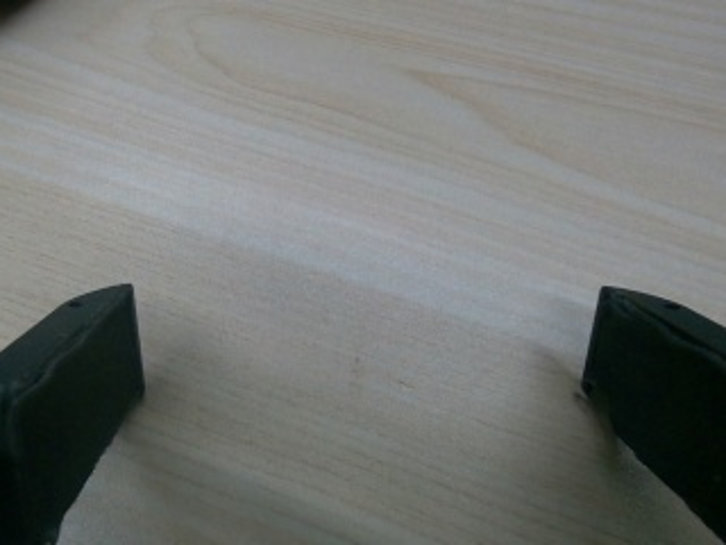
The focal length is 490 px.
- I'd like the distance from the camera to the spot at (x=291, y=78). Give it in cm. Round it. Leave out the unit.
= 14
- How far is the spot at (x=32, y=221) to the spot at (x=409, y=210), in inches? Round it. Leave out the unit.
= 4
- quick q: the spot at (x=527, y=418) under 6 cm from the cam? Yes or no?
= no
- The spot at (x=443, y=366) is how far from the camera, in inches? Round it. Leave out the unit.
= 4
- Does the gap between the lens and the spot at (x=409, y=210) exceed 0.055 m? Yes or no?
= yes
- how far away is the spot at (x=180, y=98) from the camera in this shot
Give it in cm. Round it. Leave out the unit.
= 14
